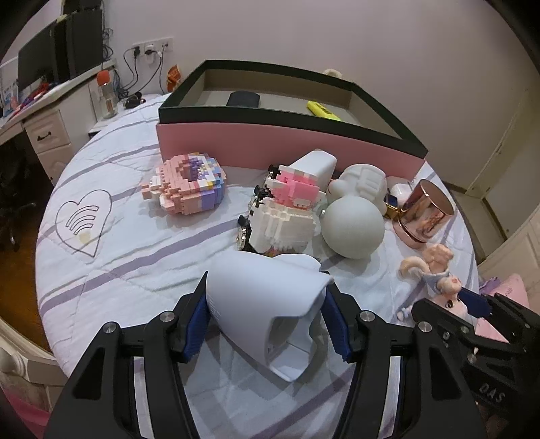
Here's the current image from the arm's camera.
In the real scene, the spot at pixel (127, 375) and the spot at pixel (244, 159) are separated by 0.17 metres, point to point.
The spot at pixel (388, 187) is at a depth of 0.20 metres.
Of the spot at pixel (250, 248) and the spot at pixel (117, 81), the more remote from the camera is the spot at pixel (117, 81).
